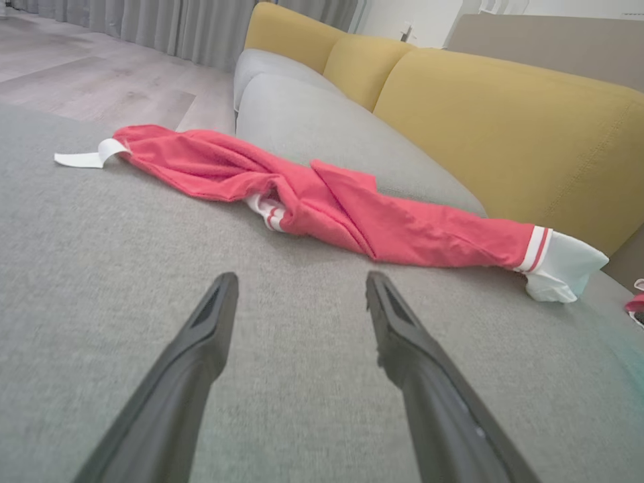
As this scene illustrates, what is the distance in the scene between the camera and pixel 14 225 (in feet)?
0.590

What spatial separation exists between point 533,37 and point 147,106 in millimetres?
1668

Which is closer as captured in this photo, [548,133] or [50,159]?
[50,159]

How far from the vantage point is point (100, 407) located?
0.410 feet

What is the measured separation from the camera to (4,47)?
5.258ft

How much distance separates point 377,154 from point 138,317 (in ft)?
2.161

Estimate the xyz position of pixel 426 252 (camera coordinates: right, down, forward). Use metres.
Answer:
(0.094, 0.010, 0.301)

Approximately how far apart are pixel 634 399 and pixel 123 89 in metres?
2.132

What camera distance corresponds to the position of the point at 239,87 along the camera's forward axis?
1726 millimetres

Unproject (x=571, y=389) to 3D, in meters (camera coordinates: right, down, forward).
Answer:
(0.185, 0.110, 0.244)

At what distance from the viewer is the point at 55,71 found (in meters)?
1.552

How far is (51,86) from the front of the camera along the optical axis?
1364 millimetres

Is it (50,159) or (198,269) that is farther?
(50,159)

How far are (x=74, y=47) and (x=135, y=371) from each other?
112.06 inches

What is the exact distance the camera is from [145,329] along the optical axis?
0.159m

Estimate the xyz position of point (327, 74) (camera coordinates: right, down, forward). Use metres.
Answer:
(0.035, -1.228, 2.464)

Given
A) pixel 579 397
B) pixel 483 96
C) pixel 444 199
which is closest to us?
pixel 579 397

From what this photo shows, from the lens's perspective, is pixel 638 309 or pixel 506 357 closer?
pixel 506 357

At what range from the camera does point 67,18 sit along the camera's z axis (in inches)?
105.31

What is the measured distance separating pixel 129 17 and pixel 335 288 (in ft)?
11.946

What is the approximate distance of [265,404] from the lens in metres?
0.153

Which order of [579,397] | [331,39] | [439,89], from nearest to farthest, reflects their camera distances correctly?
[579,397] < [439,89] < [331,39]

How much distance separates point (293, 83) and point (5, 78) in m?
1.232
